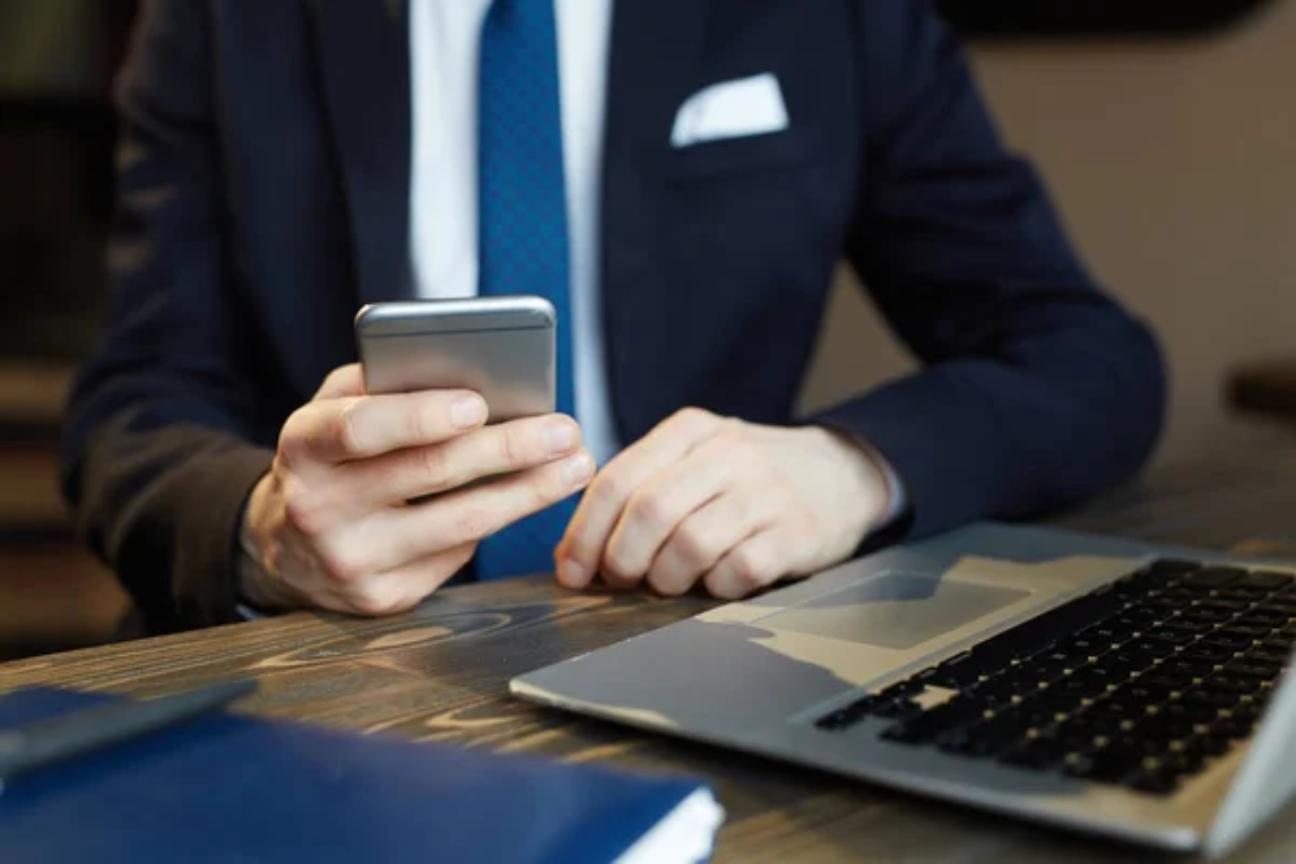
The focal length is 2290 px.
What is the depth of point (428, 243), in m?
1.132
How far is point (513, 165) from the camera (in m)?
1.111
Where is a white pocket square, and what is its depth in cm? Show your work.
Location: (731, 111)
Edge pixels: (672, 130), (783, 98)
Size in pixels = √((783 - 672)² + (130 - 98)²) = 116 px
Actual size ≈ 5.9 cm
Depth = focal length · actual size / size in pixels = 2290 · 5.9 / 116 = 116.5 cm
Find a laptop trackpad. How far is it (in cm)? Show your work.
Location: (895, 610)
Edge pixels: (759, 623), (1029, 595)
Size in pixels = √((1029 - 759)² + (623 - 595)²) = 271 px
Actual size ≈ 10.3 cm
Depth = focal length · actual size / size in pixels = 2290 · 10.3 / 271 = 87.0 cm
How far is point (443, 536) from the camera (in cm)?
88.3
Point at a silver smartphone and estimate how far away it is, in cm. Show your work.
Location: (465, 351)
Edge pixels: (357, 338), (556, 361)
Size in pixels = √((556 - 357)² + (361 - 338)²) = 200 px
Actual size ≈ 7.3 cm
Depth = focal length · actual size / size in pixels = 2290 · 7.3 / 200 = 83.6 cm
